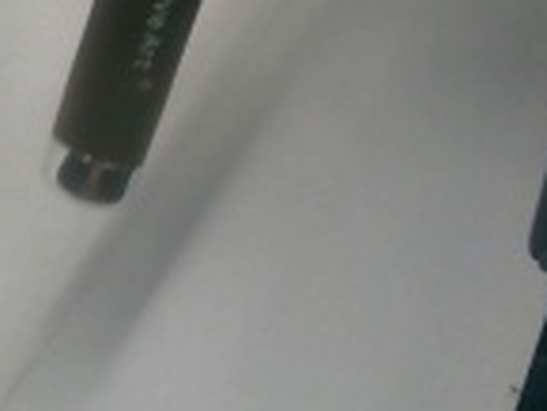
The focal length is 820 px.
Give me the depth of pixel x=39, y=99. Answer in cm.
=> 21.8
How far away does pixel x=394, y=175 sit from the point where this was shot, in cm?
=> 25.2
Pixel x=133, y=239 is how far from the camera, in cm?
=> 20.9
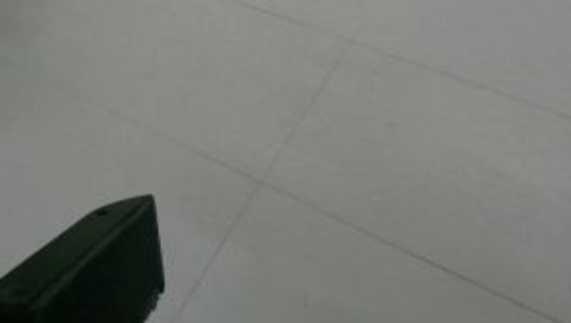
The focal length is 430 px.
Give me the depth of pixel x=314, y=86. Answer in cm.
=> 22.6
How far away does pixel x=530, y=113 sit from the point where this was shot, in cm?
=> 19.8
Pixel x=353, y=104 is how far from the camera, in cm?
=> 21.7
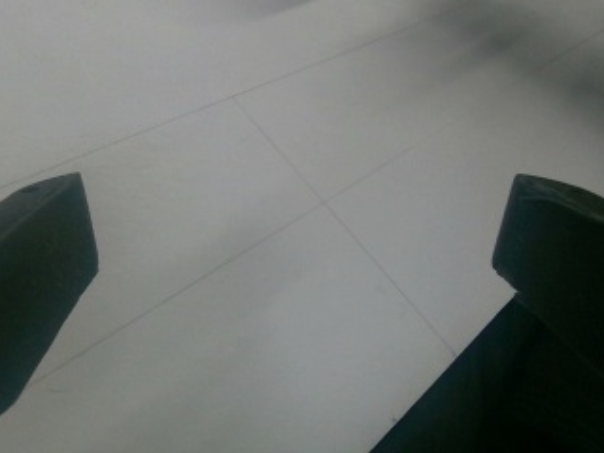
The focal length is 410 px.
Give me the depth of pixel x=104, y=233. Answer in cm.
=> 19.5
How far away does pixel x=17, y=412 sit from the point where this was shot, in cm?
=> 15.0
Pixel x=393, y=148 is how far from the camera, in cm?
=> 28.0
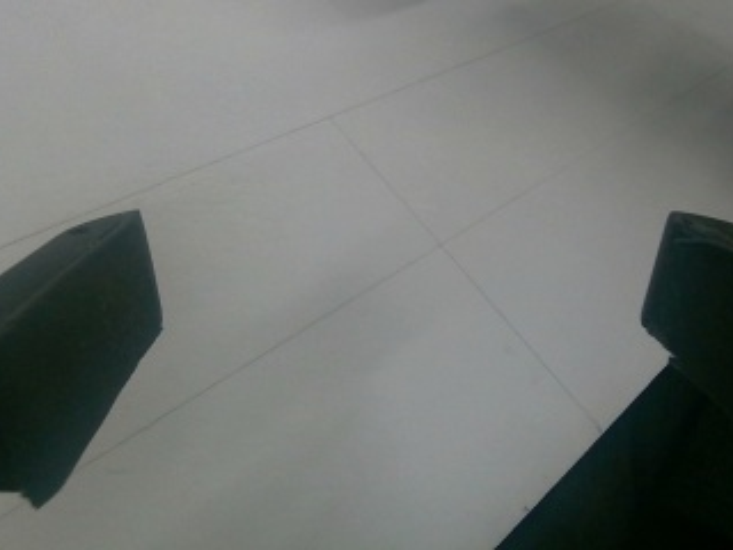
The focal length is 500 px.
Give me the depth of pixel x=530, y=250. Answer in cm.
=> 24.9
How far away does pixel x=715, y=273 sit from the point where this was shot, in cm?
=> 7.6
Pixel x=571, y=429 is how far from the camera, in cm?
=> 20.7
